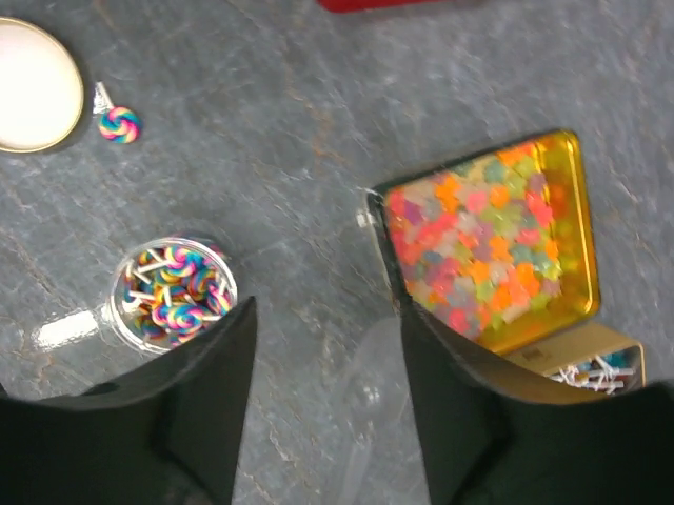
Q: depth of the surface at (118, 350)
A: Maybe 33.6 centimetres.
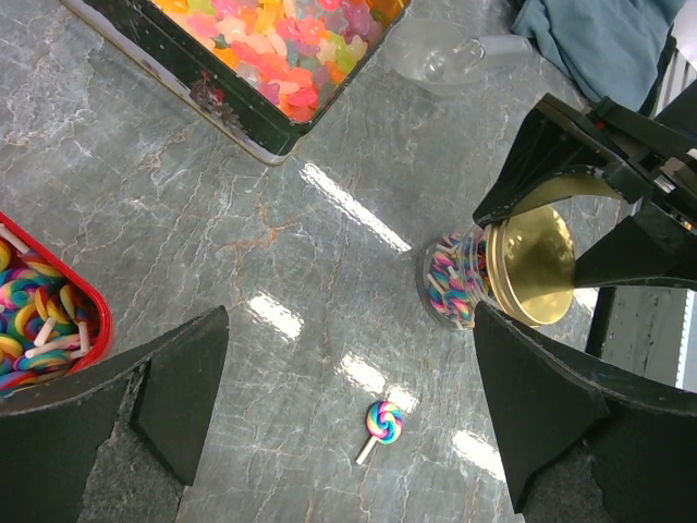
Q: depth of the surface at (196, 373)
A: Maybe 12.0 centimetres.
